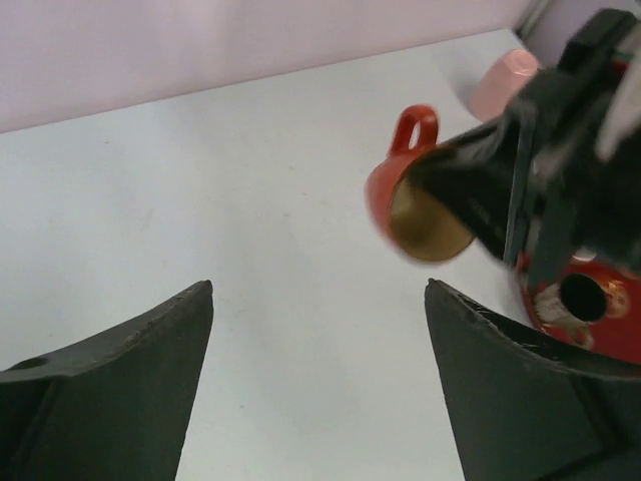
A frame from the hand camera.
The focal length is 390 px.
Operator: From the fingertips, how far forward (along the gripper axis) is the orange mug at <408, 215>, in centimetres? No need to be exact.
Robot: 7
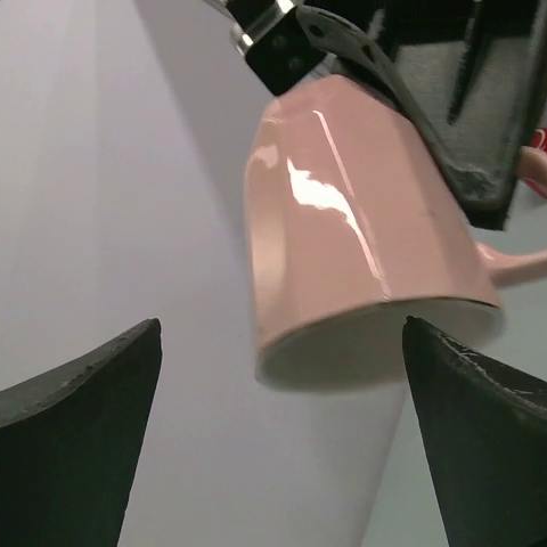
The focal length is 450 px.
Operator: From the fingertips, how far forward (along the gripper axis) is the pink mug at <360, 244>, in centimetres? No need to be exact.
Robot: 1
